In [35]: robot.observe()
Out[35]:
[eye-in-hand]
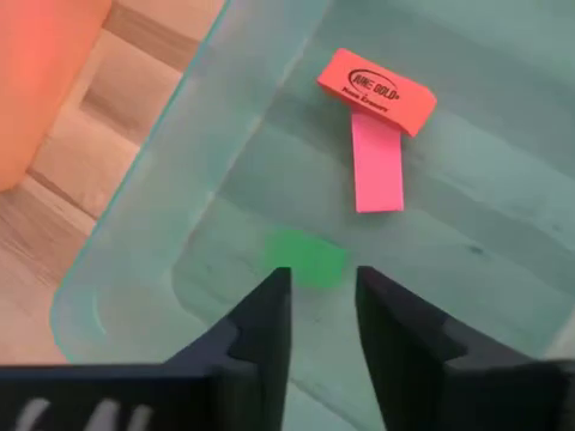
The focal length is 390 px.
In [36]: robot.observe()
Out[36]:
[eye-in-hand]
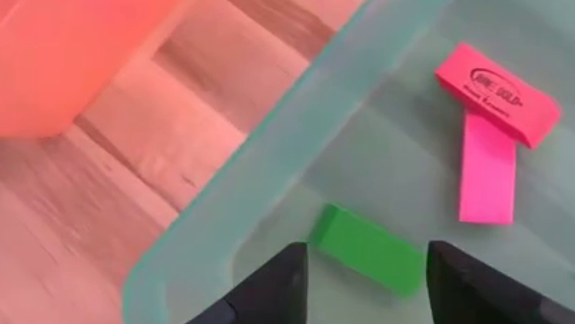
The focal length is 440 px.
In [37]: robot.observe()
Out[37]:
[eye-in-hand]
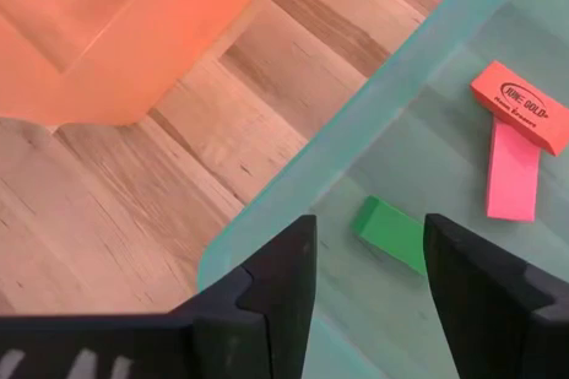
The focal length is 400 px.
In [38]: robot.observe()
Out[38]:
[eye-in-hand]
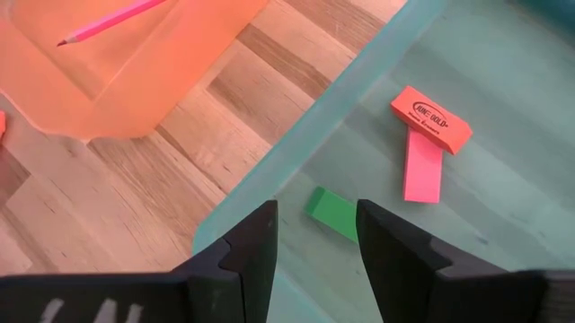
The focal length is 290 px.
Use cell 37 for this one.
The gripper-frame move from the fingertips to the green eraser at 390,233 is 0.6 inches to the right, 1.6 inches down and 2.7 inches forward.
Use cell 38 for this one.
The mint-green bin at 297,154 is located 3.7 inches from the end effector's fingertips.
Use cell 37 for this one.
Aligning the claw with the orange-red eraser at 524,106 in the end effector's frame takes 3.0 inches to the right and 0.6 inches up.
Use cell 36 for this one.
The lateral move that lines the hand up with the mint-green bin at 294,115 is 1.0 inches to the left.
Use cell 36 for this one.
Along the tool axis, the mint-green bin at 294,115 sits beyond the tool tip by 3.8 inches.
